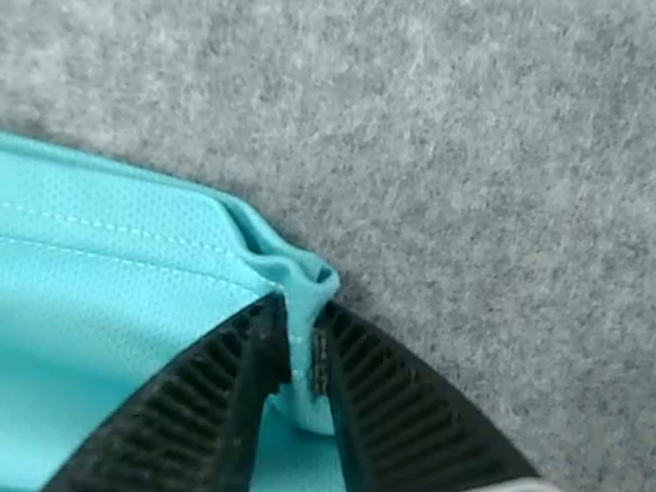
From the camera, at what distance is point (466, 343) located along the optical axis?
14.1cm

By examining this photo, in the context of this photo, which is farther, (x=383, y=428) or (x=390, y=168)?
(x=390, y=168)

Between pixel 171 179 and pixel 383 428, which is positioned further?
pixel 171 179

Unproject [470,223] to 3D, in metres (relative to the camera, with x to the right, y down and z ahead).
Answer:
(0.031, -0.005, 0.136)

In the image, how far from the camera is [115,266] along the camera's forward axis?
0.402 ft

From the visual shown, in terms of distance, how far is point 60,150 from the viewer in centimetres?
12.0

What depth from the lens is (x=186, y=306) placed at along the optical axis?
125mm

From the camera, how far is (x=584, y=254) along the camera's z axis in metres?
0.140

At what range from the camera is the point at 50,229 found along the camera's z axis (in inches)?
4.72

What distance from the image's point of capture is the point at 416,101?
13.0 cm

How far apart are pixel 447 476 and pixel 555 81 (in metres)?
0.087

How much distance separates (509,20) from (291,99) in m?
0.048

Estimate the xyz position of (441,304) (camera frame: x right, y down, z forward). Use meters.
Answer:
(0.025, 0.013, 0.138)

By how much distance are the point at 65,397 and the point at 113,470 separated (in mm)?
44

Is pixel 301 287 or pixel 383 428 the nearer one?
pixel 383 428

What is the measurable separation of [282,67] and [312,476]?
3.30 inches

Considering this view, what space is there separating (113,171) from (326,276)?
46 millimetres

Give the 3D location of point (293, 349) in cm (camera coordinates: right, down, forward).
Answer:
(-0.7, 2.1, 12.6)

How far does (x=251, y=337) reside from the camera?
0.373ft

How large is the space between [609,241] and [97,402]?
11.3cm

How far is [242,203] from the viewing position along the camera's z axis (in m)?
0.124
